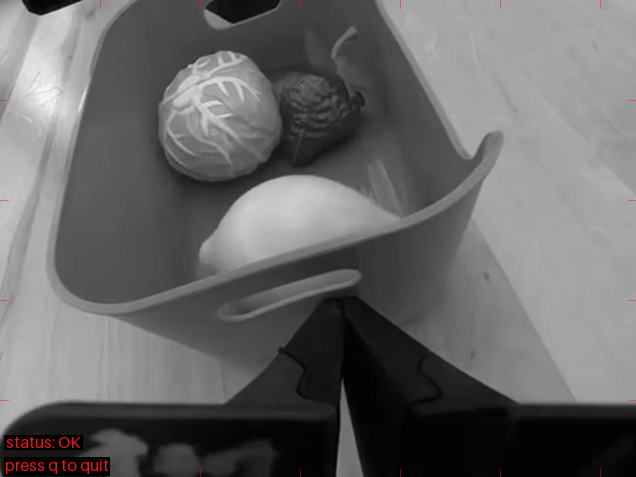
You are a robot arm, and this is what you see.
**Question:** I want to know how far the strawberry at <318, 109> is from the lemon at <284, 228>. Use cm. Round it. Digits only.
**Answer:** 6

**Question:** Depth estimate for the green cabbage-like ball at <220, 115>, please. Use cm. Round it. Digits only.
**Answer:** 15

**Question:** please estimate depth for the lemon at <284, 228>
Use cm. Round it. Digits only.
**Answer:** 12

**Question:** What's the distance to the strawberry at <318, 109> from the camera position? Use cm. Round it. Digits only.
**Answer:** 16

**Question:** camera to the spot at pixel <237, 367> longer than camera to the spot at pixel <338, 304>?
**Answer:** Yes

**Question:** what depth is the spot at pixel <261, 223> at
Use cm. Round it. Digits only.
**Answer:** 12

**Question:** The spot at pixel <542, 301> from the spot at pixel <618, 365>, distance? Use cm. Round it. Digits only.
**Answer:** 2

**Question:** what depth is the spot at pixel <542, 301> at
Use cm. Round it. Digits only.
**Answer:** 13

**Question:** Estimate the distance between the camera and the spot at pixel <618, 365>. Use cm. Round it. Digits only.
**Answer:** 12

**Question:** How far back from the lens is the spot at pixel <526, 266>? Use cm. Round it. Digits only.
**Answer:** 14

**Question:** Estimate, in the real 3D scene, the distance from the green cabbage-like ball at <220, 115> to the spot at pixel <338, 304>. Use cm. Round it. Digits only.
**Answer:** 9

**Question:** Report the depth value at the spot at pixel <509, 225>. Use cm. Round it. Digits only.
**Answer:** 14

